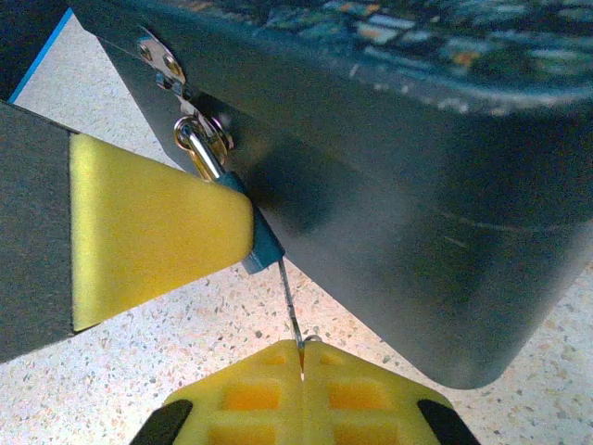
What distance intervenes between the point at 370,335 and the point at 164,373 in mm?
115

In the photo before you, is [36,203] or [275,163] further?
[275,163]

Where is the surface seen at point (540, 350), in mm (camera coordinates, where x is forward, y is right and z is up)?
(117, 79, -41)

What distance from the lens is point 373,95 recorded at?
44 mm

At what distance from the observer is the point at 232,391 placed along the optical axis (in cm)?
7.1

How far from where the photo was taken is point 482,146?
0.038 metres

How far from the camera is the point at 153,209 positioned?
0.073 m

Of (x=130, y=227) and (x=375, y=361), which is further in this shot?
(x=375, y=361)

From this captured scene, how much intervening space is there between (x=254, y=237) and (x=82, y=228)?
0.044 metres

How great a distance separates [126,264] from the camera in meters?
0.070

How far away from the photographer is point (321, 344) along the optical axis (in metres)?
0.087

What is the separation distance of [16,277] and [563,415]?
0.146 metres

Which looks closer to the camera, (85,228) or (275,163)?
(85,228)

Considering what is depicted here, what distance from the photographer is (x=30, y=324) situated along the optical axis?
6.5cm

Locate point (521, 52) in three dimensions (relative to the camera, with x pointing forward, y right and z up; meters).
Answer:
(0.037, 0.023, 0.018)

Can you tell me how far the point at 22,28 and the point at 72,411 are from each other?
61.2cm

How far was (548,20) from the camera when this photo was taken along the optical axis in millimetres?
38
